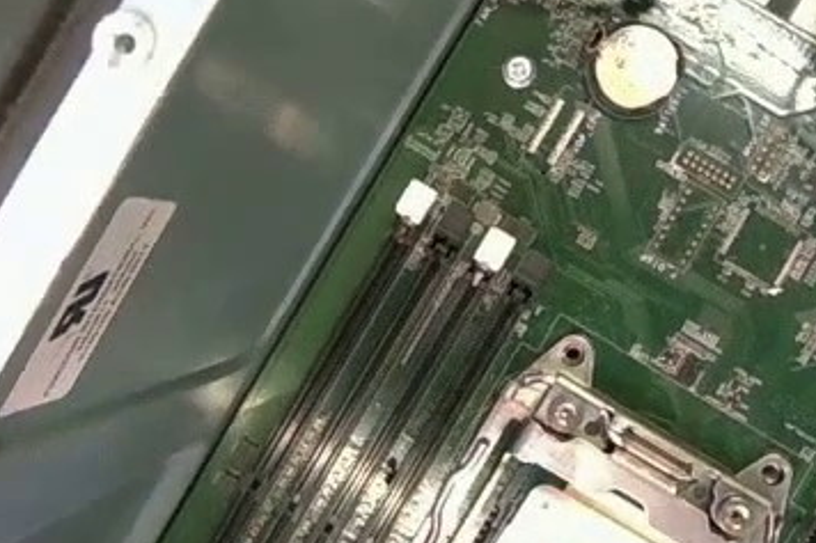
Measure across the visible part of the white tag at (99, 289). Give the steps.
Real size ≈ 3.0 cm
Edges: (29, 408), (151, 201)
Apparent size = √((151 − 29)² + (408 − 201)²) = 240 px
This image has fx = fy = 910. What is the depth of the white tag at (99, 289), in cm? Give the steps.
Depth = focal length × real size / apparent size = 910 × 3.0 / 240 = 11.4 cm
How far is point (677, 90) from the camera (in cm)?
22.0
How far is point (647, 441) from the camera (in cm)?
21.3
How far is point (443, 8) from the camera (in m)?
0.200
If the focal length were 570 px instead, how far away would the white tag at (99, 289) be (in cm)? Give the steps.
Depth = focal length × real size / apparent size = 570 × 3.0 / 240 = 7.1 cm
